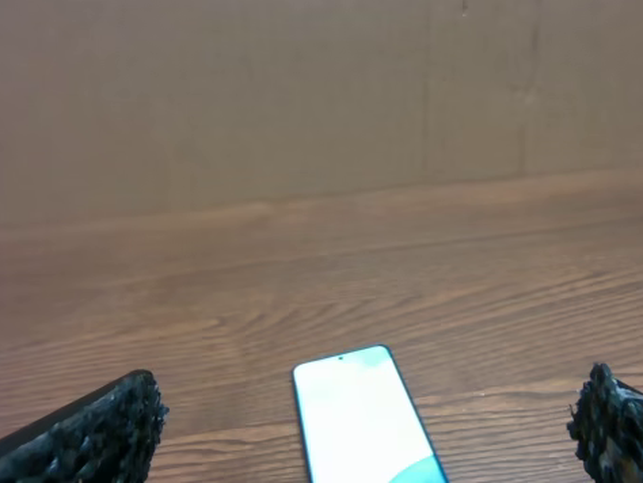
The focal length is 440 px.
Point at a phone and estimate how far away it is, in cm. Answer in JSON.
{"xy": [368, 447], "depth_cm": 27.0}
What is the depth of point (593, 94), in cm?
62.5
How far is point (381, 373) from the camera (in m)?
0.321
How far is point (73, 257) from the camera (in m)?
0.509
